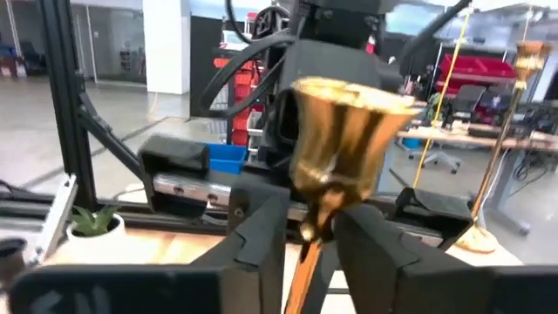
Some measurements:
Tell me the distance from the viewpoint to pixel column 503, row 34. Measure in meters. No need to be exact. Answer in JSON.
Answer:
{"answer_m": 4.2}
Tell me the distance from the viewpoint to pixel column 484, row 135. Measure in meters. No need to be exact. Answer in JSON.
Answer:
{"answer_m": 2.1}
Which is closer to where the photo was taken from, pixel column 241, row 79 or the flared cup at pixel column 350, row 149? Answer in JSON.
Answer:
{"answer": "flared cup at pixel column 350, row 149"}
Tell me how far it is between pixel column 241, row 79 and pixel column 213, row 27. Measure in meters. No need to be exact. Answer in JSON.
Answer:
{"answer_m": 2.3}
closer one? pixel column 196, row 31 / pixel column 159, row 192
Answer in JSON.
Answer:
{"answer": "pixel column 159, row 192"}
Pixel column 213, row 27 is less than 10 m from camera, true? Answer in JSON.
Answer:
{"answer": true}
